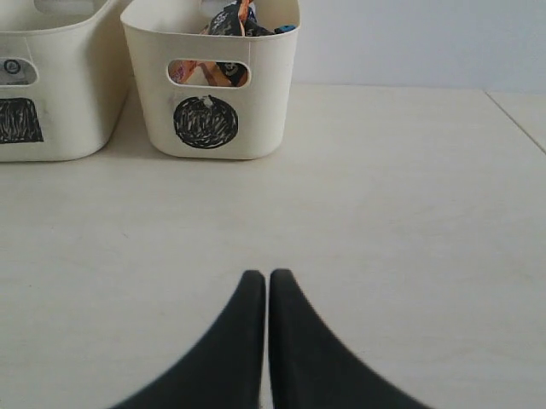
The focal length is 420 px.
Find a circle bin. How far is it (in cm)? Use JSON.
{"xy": [181, 16], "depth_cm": 58.8}
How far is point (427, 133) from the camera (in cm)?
54.1
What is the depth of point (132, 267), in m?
0.342
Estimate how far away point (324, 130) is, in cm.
53.7
